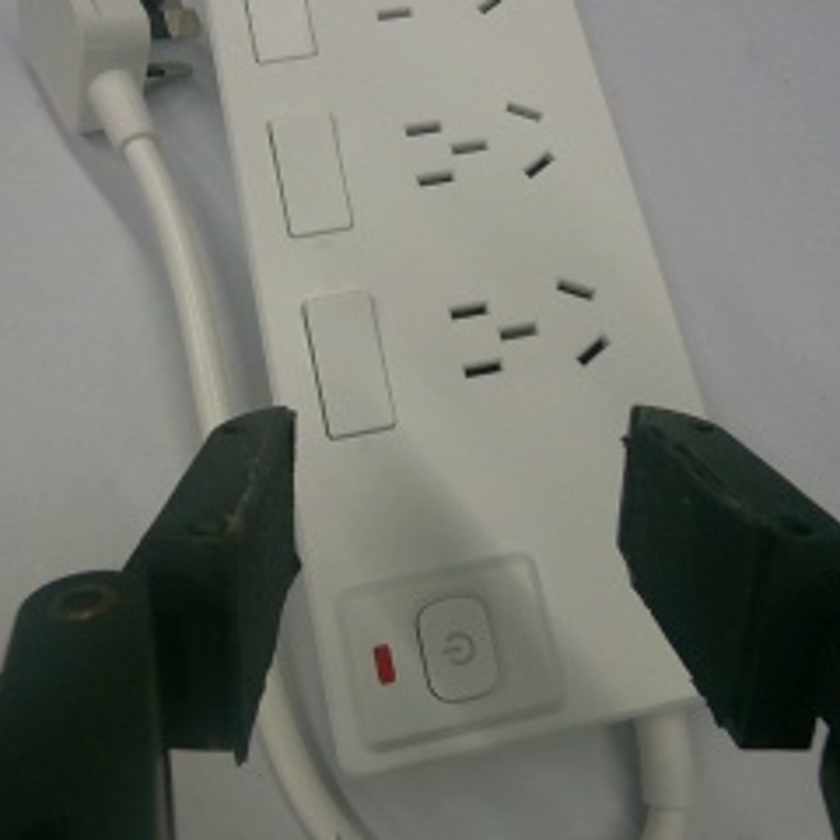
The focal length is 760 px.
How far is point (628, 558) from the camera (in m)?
0.098
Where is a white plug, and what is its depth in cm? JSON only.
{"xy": [99, 47], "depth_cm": 16.1}
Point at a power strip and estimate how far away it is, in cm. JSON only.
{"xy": [470, 337], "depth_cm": 15.5}
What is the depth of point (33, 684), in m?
0.059
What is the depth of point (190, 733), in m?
0.074
